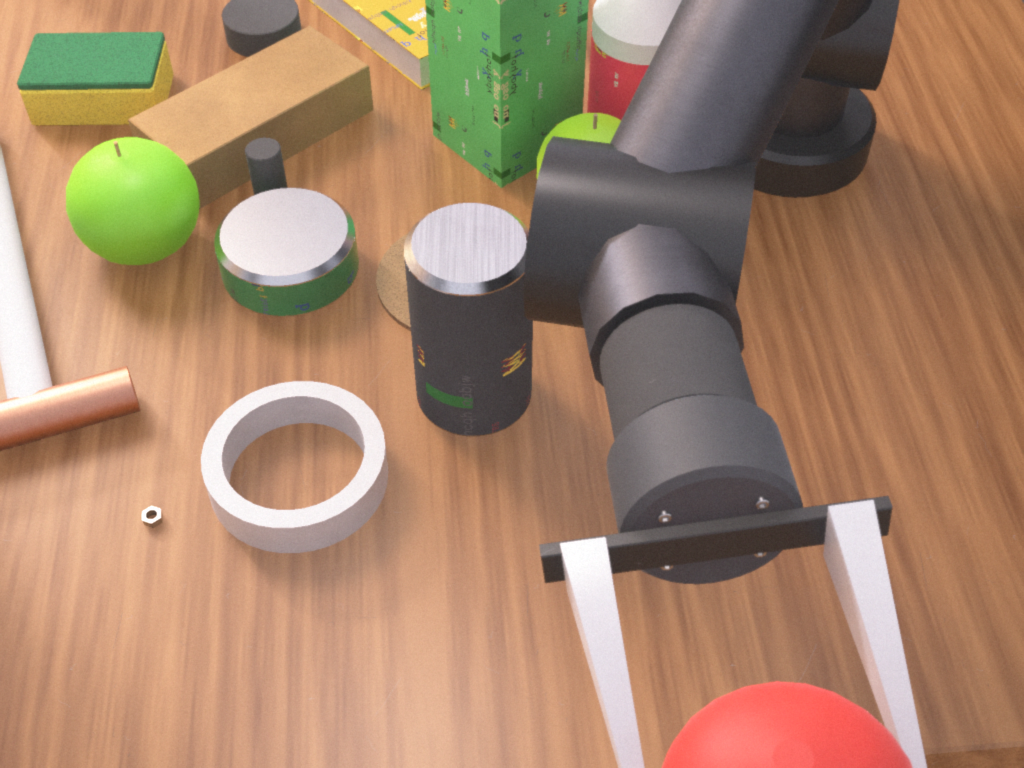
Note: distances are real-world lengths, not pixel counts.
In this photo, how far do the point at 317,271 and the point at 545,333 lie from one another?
140 millimetres

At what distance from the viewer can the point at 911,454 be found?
0.713 metres

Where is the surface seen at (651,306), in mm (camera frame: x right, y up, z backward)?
(55, 30, -503)

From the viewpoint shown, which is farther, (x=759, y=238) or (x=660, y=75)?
(x=759, y=238)

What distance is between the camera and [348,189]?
853mm

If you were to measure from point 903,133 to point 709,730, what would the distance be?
0.630 metres

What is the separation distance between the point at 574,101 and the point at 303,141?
186 mm

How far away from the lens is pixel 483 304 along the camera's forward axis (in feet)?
2.083

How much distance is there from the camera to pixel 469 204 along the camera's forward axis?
66.4cm

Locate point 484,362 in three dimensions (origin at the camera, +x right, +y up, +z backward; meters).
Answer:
(-0.014, 0.011, -0.668)

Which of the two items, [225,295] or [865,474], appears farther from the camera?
[225,295]

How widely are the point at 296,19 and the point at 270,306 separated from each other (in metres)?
0.284

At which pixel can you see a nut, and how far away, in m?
(152,512), 0.685 m

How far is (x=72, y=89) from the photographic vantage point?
87.0cm

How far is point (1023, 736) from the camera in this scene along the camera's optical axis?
23.88 inches

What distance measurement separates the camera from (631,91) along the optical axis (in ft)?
2.677

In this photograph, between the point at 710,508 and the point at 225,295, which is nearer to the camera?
the point at 710,508

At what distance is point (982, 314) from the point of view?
30.74 inches
